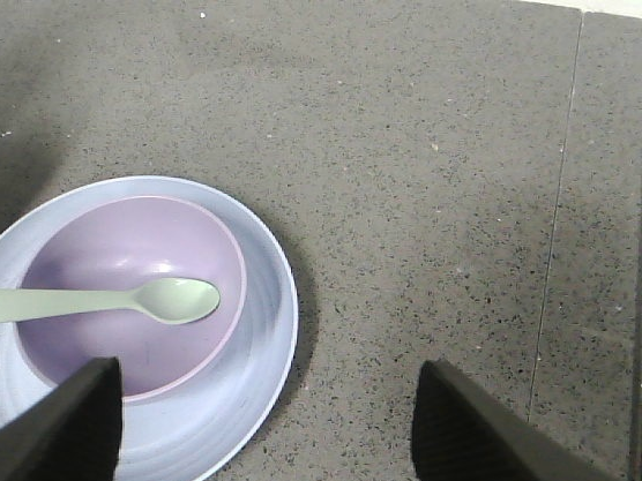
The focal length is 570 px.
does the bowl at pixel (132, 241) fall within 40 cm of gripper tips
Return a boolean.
True
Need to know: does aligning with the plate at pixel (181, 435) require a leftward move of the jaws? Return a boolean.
True
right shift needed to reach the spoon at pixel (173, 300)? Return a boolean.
False
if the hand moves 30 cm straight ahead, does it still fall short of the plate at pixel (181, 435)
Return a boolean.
False
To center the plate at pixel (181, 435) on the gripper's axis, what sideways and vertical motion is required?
51 mm to the left / 145 mm down
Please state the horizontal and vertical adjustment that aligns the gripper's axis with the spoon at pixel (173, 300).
60 mm to the left / 84 mm down
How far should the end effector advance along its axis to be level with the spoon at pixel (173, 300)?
About 229 mm
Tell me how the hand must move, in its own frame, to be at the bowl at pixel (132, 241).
92 mm to the left / 57 mm down / 266 mm forward
